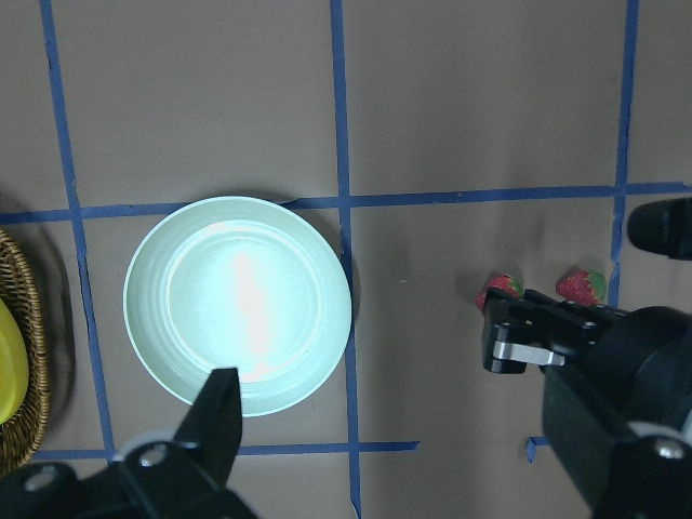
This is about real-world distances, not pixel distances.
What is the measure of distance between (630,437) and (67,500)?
0.114 meters

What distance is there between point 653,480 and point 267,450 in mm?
445

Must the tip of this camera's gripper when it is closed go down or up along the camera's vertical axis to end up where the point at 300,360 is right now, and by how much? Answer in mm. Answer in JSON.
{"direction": "down", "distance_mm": 55}

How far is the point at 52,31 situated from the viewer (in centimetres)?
41.6

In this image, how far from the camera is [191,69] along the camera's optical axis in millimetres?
421

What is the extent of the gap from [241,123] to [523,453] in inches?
15.83

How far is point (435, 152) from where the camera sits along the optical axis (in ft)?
1.416

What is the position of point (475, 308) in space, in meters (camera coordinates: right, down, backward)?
(0.109, 0.046, -0.458)

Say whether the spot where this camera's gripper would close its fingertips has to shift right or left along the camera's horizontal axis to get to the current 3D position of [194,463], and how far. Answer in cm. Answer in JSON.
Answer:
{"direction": "left", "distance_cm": 4.4}

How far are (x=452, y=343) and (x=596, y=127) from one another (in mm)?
224

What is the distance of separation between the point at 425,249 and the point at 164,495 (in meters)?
0.376

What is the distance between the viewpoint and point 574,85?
1.376 ft

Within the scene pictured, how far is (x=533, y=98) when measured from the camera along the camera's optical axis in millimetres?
422

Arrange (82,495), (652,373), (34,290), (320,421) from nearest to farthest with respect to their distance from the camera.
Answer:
1. (82,495)
2. (652,373)
3. (34,290)
4. (320,421)

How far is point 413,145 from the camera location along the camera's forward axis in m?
0.431

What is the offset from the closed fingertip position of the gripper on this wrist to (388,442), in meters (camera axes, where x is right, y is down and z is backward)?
(0.021, 0.139, -0.326)

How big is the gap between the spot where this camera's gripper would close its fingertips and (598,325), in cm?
14.9

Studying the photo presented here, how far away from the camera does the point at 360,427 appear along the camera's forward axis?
0.482 m

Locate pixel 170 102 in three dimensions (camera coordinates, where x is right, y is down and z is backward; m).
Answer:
(-0.156, -0.131, -0.426)

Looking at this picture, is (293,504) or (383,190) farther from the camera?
(293,504)

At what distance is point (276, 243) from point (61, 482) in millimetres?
352

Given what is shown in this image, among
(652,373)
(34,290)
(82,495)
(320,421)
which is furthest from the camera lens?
(320,421)

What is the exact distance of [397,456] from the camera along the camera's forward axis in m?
0.488

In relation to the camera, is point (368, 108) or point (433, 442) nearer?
point (368, 108)

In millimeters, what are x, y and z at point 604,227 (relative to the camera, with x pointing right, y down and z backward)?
(219, -26, -442)

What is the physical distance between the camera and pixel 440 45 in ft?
1.360

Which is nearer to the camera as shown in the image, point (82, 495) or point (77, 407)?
point (82, 495)
